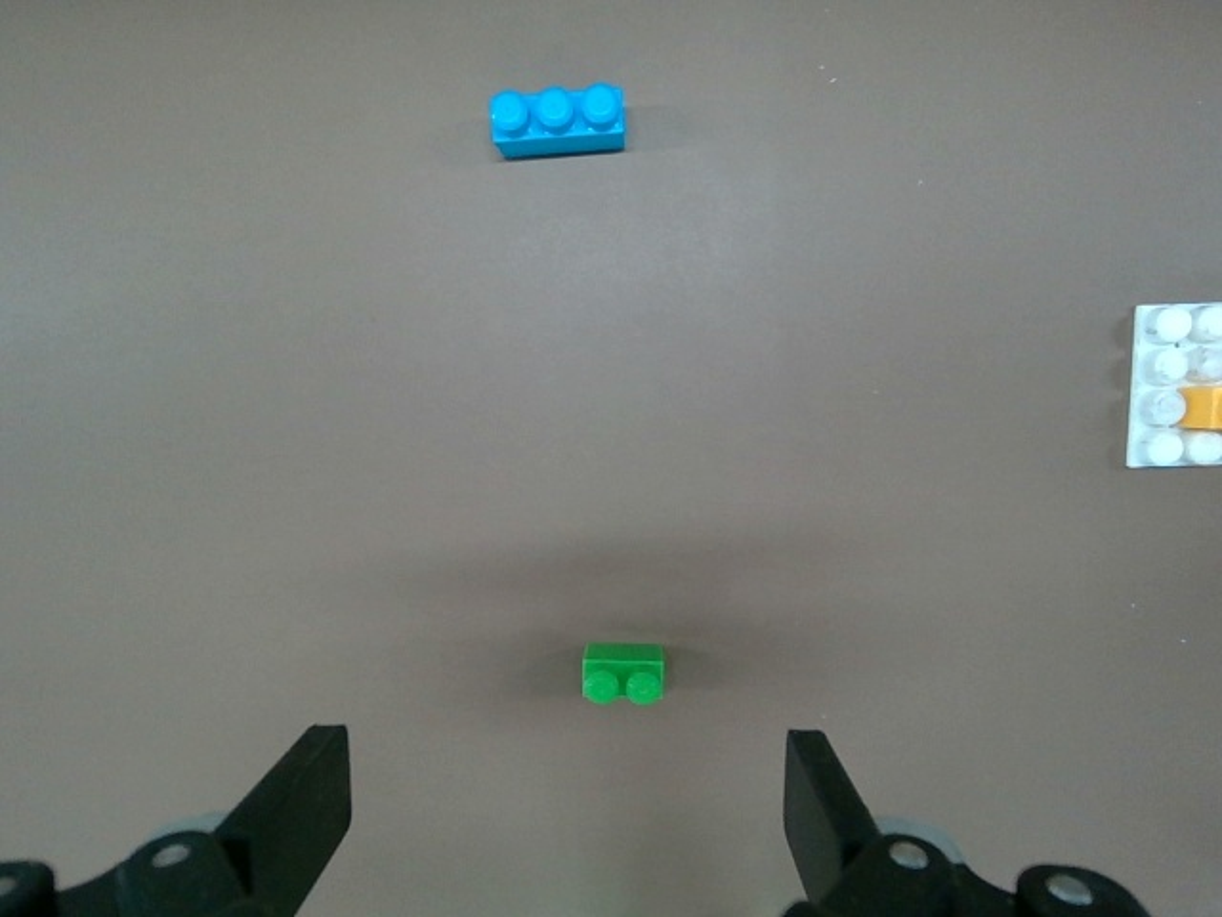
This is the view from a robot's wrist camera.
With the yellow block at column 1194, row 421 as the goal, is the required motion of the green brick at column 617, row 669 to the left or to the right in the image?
Right

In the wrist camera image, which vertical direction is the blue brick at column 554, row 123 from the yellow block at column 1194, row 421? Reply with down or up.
Up

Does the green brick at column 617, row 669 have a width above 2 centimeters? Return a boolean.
True

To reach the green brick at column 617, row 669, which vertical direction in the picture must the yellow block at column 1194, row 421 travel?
Down

